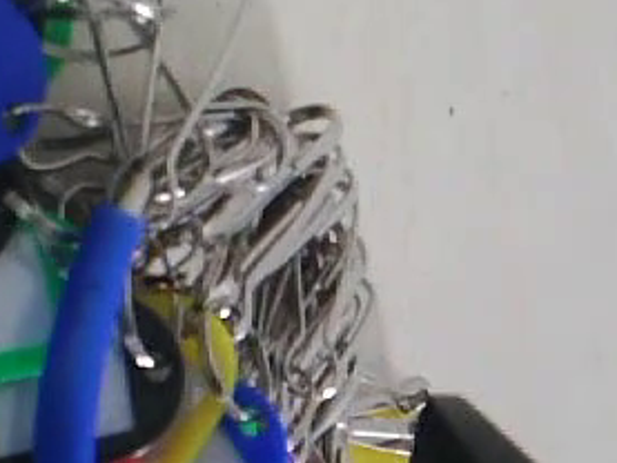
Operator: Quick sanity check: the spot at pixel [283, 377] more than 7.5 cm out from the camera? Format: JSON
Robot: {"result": true}
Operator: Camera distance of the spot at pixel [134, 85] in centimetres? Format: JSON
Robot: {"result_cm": 14.8}
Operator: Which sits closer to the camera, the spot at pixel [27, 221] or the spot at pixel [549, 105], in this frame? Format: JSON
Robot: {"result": "spot at pixel [27, 221]"}
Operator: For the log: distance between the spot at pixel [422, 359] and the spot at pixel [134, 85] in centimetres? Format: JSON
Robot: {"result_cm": 11.4}
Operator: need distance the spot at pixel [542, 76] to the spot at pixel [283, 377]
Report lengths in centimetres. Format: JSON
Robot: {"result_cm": 11.9}
